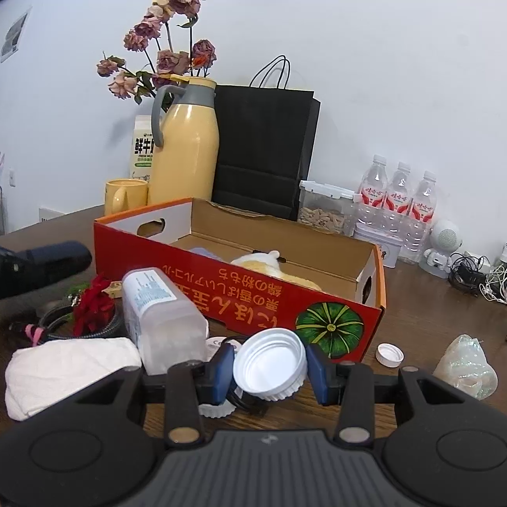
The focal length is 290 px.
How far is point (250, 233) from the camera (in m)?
0.477
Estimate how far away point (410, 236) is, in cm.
61.2
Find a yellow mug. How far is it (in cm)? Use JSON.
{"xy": [126, 195], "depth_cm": 50.1}
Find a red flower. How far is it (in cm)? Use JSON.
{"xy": [93, 304], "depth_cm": 20.0}
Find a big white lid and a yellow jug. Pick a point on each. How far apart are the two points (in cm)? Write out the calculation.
Big white lid: at (270, 363), depth ≈ 13.7 cm
Yellow jug: at (184, 156), depth ≈ 50.4 cm
Gap across the image ≈ 32.5 cm
Depth gap = 50.4 − 13.7 = 36.7 cm
Distance = √(gap across the image² + depth gap²) = √(32.5² + 36.7²) = 49.0 cm
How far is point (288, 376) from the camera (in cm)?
13.0
